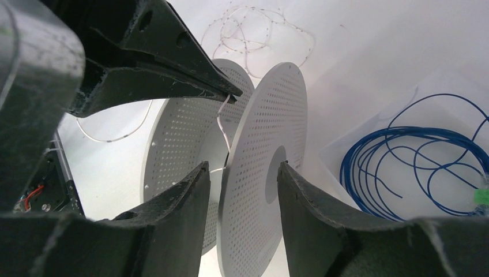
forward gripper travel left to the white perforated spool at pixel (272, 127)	3.9 cm
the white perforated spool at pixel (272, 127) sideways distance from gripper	right by 2.0 cm
